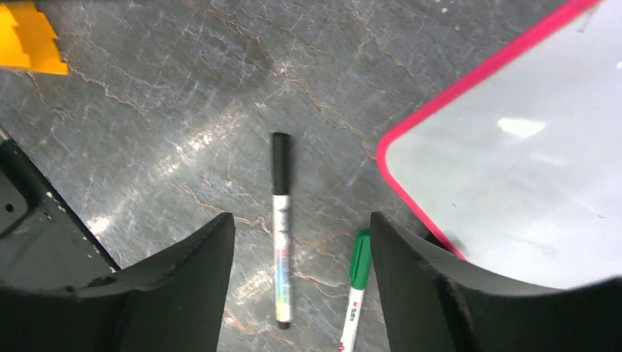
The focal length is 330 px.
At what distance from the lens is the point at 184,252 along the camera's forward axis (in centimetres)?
9.4

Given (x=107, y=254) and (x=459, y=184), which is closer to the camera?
(x=459, y=184)

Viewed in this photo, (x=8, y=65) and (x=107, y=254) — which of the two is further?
(x=107, y=254)

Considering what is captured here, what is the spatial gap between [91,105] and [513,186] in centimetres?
26.9

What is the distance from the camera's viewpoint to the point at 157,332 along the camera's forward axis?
0.248 ft

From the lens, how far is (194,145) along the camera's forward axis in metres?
0.23

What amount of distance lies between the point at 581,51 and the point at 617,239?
87mm

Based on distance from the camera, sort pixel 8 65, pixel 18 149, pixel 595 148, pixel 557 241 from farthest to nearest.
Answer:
pixel 18 149 → pixel 8 65 → pixel 557 241 → pixel 595 148

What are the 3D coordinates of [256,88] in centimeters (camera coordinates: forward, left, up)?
(22.4, 3.7, 5.9)

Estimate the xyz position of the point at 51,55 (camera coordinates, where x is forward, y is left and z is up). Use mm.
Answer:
(222, 176, 82)

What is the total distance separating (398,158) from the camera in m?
0.19

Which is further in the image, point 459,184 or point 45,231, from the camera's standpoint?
point 45,231

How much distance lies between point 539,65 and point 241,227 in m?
0.19

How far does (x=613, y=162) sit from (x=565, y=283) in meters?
0.08

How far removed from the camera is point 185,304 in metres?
0.09

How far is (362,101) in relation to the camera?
22.1 centimetres

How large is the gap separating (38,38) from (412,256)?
26.4 cm

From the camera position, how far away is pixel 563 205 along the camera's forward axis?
0.15 meters

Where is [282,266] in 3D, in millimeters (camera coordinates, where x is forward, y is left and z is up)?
(239, 21, -65)

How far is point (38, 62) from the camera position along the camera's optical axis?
21.0cm

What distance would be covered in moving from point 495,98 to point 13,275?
348 millimetres

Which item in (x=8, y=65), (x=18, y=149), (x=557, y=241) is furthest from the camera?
(x=18, y=149)

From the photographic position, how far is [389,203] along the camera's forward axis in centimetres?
23.0
